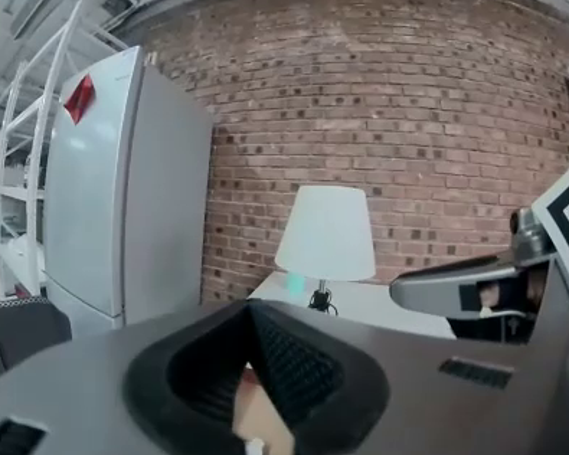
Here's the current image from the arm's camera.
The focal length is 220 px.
Checking the spot at pixel 346,241 against the spot at pixel 128,248, the one with less depth is the spot at pixel 346,241.
Of the spot at pixel 105,144 and the spot at pixel 177,161, the one nearer the lens is the spot at pixel 105,144.
The spot at pixel 162,22 appears at a camera distance of 40.7 inches.
A string stretched from the spot at pixel 128,248 to the spot at pixel 429,153 would measure 48.8 inches.
In camera coordinates, the spot at pixel 429,153 has a depth of 34.4 inches.
The spot at pixel 162,22 and the spot at pixel 177,161 sit about 55.8 inches from each other.
